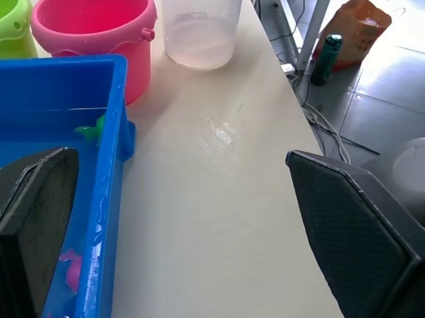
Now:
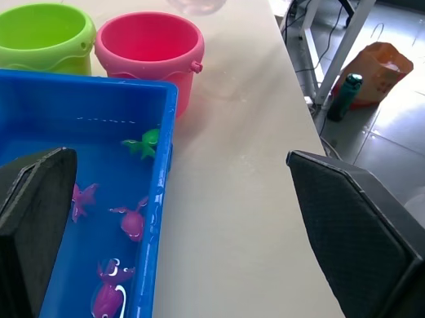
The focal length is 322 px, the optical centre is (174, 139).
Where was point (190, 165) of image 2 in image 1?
[156, 146]
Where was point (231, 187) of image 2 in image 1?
[203, 165]
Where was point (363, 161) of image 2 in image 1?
[351, 121]
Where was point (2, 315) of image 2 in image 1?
on the gripper
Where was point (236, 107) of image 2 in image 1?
[205, 77]
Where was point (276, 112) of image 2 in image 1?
[249, 77]
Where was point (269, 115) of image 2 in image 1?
[241, 81]
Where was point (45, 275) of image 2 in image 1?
on the gripper
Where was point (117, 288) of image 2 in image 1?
hidden
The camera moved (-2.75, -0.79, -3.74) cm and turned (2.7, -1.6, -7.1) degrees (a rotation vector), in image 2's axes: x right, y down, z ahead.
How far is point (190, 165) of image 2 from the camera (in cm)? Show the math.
In image 1: (156, 146)
Lens distortion: small
With the camera's turn undone = (156, 146) rotated by (-2.7, 1.6, 7.1) degrees = (163, 159)
Parallax in x = 163 - 190 = -27 px
Pixels from centre = 163 - 174 = -11 px
Depth = (focal length × move right - pixels from centre × move ahead) / parallax = (322 × (-2.75) - (-11) × (-3.74)) / (-27) = (-885.5 - 41.14) / (-27) = -926.64 / (-27) = 34.3 cm
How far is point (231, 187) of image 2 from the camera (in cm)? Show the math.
In image 1: (203, 165)
Lens distortion: small
With the camera's turn undone = (203, 165) rotated by (-2.7, 1.6, 7.1) degrees = (208, 184)
Parallax in x = 208 - 231 = -23 px
Pixels from centre = 208 - 174 = 34 px
Depth = (focal length × move right - pixels from centre × move ahead) / parallax = (322 × (-2.75) - 34 × (-3.74)) / (-23) = (-885.5 - (-127.16)) / (-23) = -758.34 / (-23) = 33.0 cm
